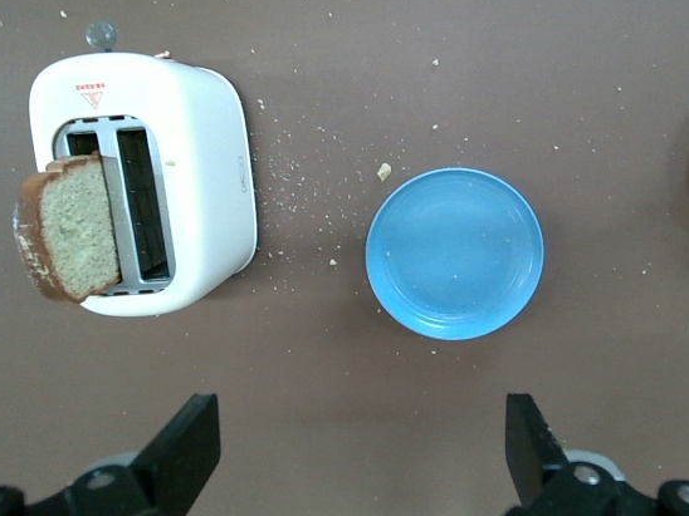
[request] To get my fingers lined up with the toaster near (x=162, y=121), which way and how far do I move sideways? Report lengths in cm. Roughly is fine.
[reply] Centering the tool tip on the toaster near (x=162, y=121) calls for a sideways translation of 18 cm to the left.
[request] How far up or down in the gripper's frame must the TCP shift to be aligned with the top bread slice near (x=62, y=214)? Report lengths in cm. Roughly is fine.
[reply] The gripper's vertical error to the top bread slice near (x=62, y=214), expressed in its own frame, is 5 cm up.
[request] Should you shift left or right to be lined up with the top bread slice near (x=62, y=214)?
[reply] The top bread slice near (x=62, y=214) lies to the gripper's left.
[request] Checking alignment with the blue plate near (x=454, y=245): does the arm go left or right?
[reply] The side of the gripper that the blue plate near (x=454, y=245) is on is the right.
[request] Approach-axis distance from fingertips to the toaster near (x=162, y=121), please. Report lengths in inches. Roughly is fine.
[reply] Measured along the approach axis, the fingertips are short of the toaster near (x=162, y=121) by 9 in.
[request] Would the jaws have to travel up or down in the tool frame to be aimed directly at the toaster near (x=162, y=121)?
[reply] In the gripper's frame, the vertical direction toward the toaster near (x=162, y=121) is up.
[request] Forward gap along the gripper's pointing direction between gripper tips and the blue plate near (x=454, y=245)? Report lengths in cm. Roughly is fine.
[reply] The along-axis distance from the fingertips to the blue plate near (x=454, y=245) works out to 39 cm.
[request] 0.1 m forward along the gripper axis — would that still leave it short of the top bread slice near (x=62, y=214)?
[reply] Yes
